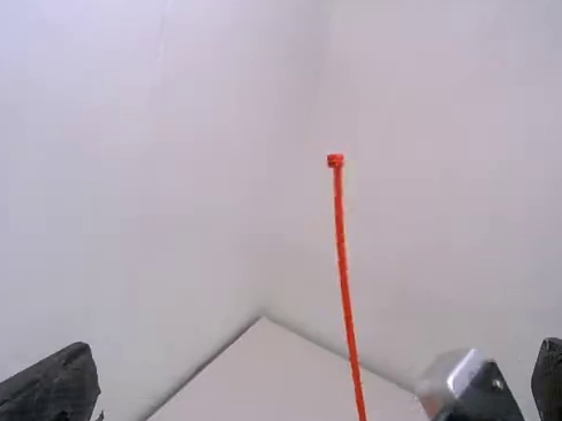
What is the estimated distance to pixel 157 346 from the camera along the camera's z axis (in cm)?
75.0

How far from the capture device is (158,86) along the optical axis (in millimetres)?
539

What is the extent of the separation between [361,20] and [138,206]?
1.854 ft

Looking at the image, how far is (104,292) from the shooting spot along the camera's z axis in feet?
1.945

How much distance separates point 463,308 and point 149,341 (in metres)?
0.611

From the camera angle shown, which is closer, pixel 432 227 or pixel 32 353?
pixel 32 353

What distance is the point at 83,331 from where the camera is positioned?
0.584 m

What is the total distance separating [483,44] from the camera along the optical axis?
77.1 cm

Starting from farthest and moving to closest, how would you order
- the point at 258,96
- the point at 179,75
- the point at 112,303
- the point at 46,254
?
the point at 258,96
the point at 112,303
the point at 179,75
the point at 46,254

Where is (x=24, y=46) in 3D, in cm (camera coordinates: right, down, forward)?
(-21.3, -13.7, 38.6)

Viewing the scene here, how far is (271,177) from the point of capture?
899 mm

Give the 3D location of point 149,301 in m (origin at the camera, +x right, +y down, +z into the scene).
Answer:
(-0.195, 0.136, 0.686)

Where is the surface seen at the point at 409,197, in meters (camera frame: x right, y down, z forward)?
(0.262, -0.027, 0.902)

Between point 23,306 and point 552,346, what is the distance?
522 millimetres

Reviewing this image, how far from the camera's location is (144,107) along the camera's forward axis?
534mm

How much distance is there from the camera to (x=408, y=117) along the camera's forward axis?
2.830ft

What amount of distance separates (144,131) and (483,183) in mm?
617

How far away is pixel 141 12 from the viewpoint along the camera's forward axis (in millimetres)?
476

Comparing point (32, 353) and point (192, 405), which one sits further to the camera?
point (192, 405)

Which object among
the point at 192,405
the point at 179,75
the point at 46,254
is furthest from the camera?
the point at 192,405

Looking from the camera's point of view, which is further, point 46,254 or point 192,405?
point 192,405

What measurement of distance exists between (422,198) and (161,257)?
0.515 meters

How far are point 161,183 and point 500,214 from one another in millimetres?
616
